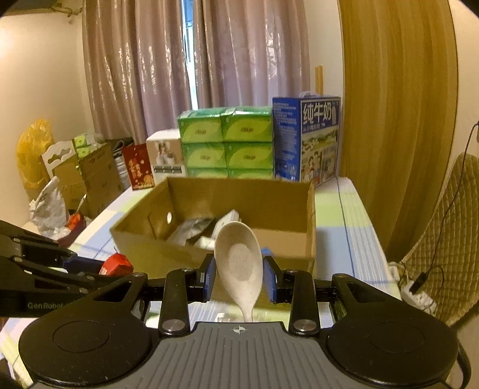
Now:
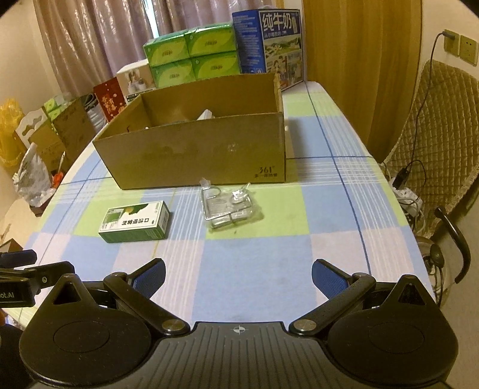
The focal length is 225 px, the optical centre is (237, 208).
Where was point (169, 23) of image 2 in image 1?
[208, 85]
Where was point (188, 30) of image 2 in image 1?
[225, 110]
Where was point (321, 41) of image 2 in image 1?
[357, 134]
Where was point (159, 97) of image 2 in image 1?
[186, 187]
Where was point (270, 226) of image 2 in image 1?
hidden
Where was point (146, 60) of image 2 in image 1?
[178, 133]
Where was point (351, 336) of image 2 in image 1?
on the gripper
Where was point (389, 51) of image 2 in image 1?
[423, 144]
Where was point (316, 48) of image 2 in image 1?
[352, 142]
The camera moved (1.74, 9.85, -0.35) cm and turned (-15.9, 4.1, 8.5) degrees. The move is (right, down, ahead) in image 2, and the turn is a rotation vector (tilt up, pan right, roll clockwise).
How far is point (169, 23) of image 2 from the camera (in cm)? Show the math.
In image 1: (208, 85)
Lens distortion: too large to triangulate
Estimated depth ≈ 102.2 cm
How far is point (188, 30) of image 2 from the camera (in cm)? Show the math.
In image 1: (225, 110)
Lens distortion: too large to triangulate
Estimated depth ≈ 45.9 cm
